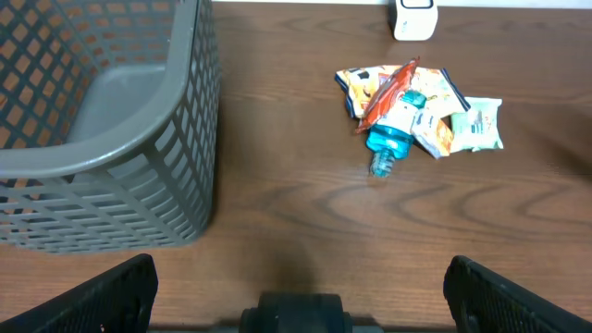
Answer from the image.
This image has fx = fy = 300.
I need to line up with the bottle at <390, 141>. How far sideways? Answer: Right: 14.6cm
Teleop check — nudging the hand 50cm forward, would it still be short of the bottle at <390, 141>? Answer: No
